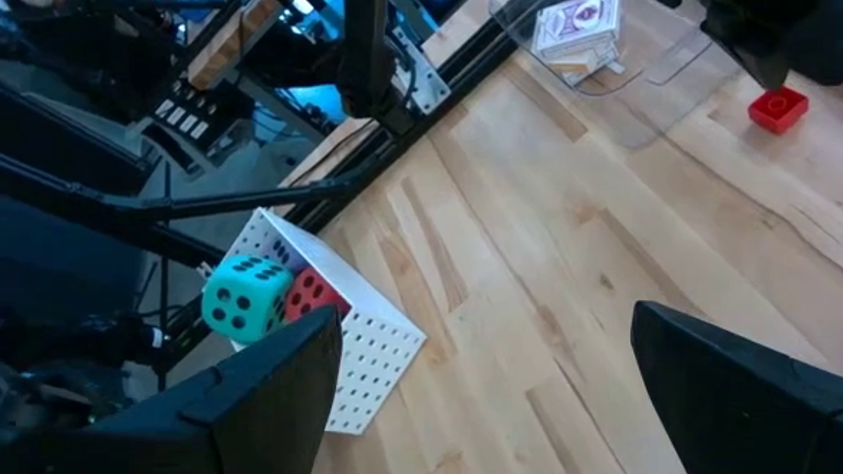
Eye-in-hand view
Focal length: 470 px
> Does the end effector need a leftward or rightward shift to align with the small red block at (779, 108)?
Right.
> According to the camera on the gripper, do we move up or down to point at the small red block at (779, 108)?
Up.
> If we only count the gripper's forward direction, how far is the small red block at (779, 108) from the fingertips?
Approx. 32.9 cm.
